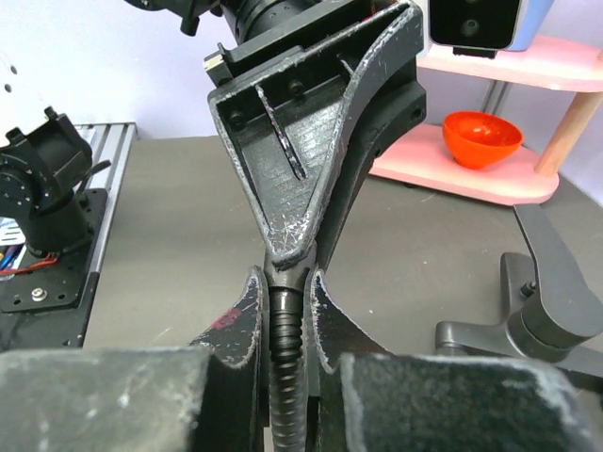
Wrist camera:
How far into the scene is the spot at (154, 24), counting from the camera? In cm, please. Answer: 57.4
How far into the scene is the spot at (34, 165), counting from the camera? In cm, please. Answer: 32.5
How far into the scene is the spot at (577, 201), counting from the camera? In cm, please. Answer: 56.7
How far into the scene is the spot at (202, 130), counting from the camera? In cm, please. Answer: 70.6
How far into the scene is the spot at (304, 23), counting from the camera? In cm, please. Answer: 16.5
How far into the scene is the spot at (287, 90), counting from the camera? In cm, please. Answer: 16.8
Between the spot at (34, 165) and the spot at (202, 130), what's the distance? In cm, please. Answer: 40.6
